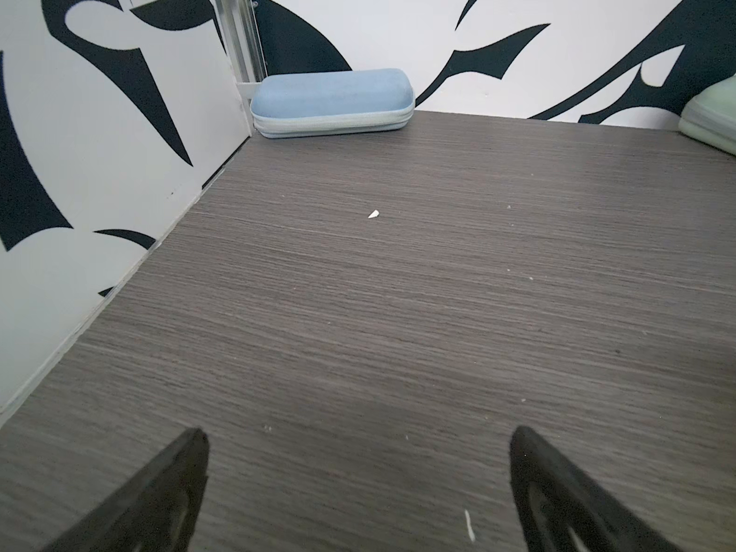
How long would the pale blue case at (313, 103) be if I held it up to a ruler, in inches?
~6.8 inches
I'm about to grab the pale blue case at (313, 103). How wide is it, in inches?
~2.7 inches
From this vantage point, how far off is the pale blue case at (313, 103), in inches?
~12.9 inches
